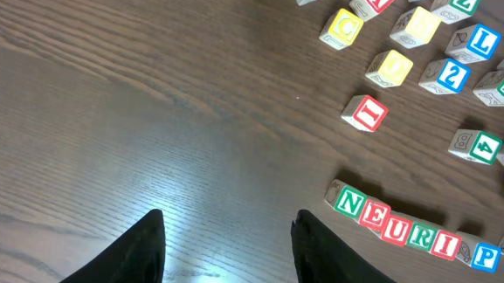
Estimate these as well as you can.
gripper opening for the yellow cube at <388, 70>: 3.9 cm
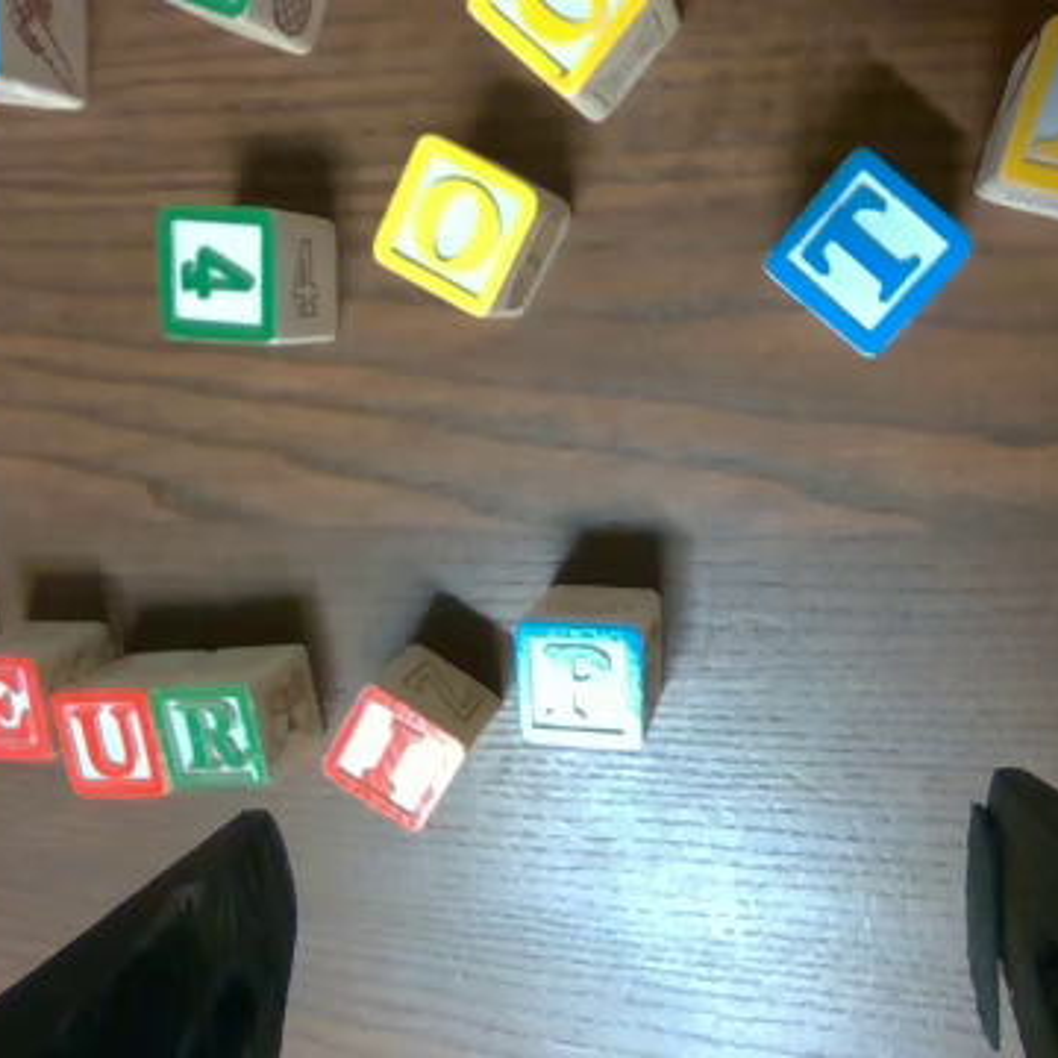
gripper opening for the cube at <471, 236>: 3.7 cm
